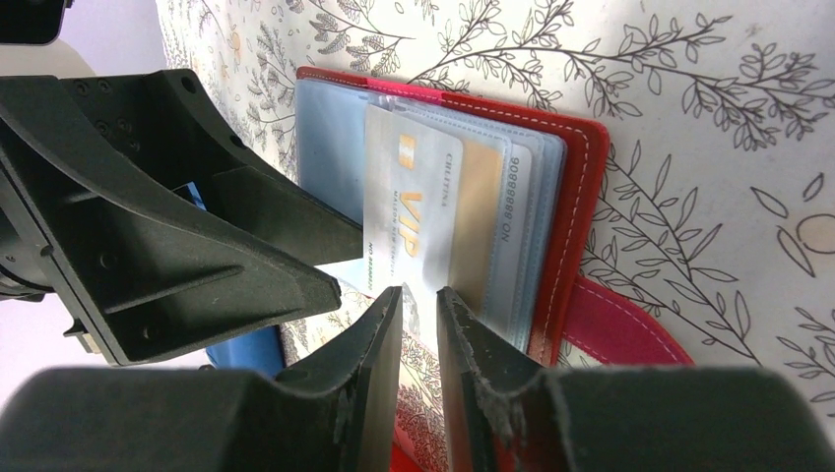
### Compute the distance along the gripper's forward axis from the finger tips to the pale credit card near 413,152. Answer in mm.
34

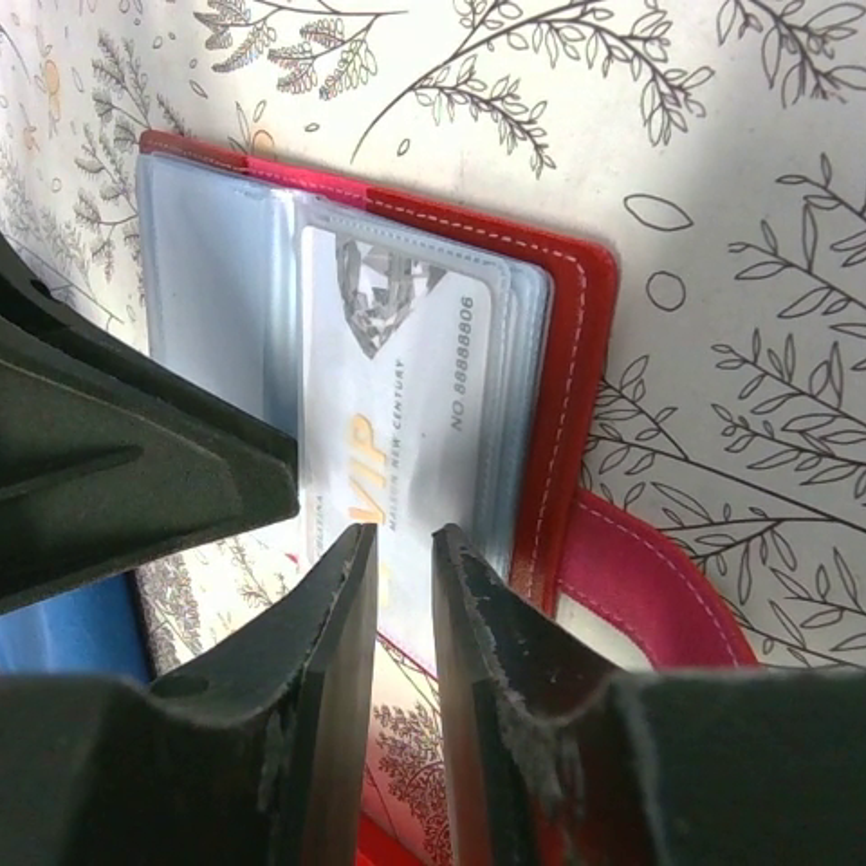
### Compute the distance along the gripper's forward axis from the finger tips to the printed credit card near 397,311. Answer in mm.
31

